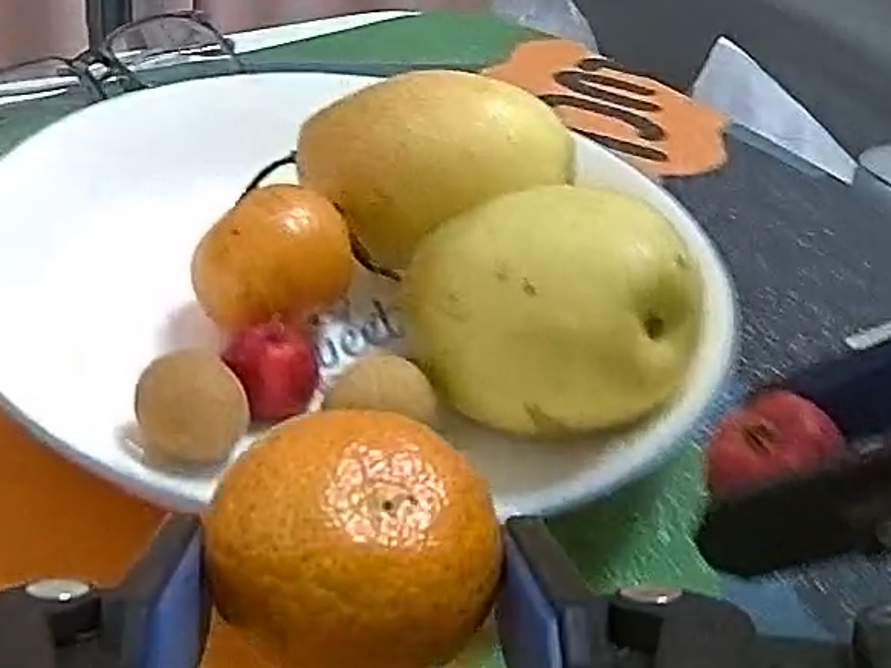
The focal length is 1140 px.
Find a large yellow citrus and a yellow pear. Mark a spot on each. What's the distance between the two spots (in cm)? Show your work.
Large yellow citrus: pixel (349, 538), depth: about 13.6 cm
Yellow pear: pixel (552, 311), depth: about 24.4 cm
Difference in the image plane: about 4.9 cm
Depth difference = 24.4 - 13.6 = 10.8 cm
Straight-line distance = sqrt(difference in the image plane^2 + depth difference^2) = sqrt(4.9^2 + 10.8^2) = 11.9 cm
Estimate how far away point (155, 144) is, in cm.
34.4
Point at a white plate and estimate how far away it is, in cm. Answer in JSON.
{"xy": [68, 249], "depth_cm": 30.5}
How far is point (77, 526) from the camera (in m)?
0.251
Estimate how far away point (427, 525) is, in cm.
13.9
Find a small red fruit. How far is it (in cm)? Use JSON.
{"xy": [772, 436], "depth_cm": 18.9}
